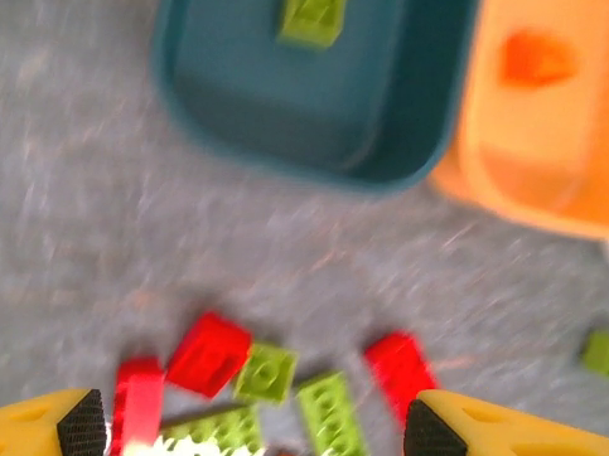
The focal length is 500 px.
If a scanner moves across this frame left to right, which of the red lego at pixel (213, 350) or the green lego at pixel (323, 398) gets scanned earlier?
the red lego
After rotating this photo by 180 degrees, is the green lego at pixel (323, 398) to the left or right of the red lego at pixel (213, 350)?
left
